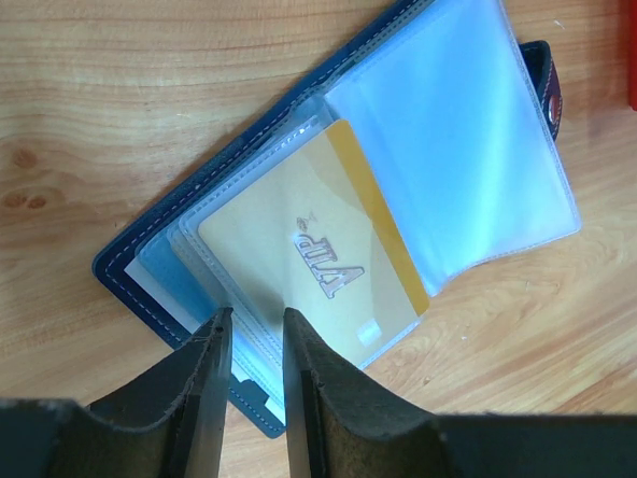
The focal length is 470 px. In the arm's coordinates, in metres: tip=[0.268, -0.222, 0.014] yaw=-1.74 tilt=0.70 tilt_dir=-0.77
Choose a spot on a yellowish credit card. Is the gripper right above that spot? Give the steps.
Yellowish credit card: at (301, 237)
Going straight down, the gripper lands at: (253, 317)
Gap right in the picture ≈ 0.013 m
Gap up in the picture ≈ 0.028 m
Picture right, in the arm's axes = (cos(yaw), sin(yaw)) = (cos(-1.74), sin(-1.74)) = (-0.168, -0.986)
Picture up, in the arm's axes = (-sin(yaw), cos(yaw)) = (0.986, -0.168)
Move = gap right × picture right + gap up × picture up = 0.013 × (-0.168, -0.986) + 0.028 × (0.986, -0.168) = (0.025, -0.018) m
Target = tip + move = (0.268, -0.222) + (0.025, -0.018) = (0.293, -0.240) m
Length of the move = √(0.025² + (-0.018)²) = 0.031 m
Lined up (within 0.02 m)? 0.031 ≥ 0.02, so no
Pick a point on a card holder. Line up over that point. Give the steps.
Card holder: at (428, 83)
Going straight down, the gripper lands at: (253, 317)
Gap right in the picture ≈ 0.055 m
Gap up in the picture ≈ 0.072 m
Picture right, in the arm's axes = (cos(yaw), sin(yaw)) = (cos(-1.74), sin(-1.74)) = (-0.168, -0.986)
Picture up, in the arm's axes = (-sin(yaw), cos(yaw)) = (0.986, -0.168)
Move = gap right × picture right + gap up × picture up = 0.055 × (-0.168, -0.986) + 0.072 × (0.986, -0.168) = (0.062, -0.066) m
Target = tip + move = (0.268, -0.222) + (0.062, -0.066) = (0.330, -0.288) m
Length of the move = √(0.062² + (-0.066)²) = 0.091 m
Already lined up (within 0.02 m)? 0.091 ≥ 0.02, so no
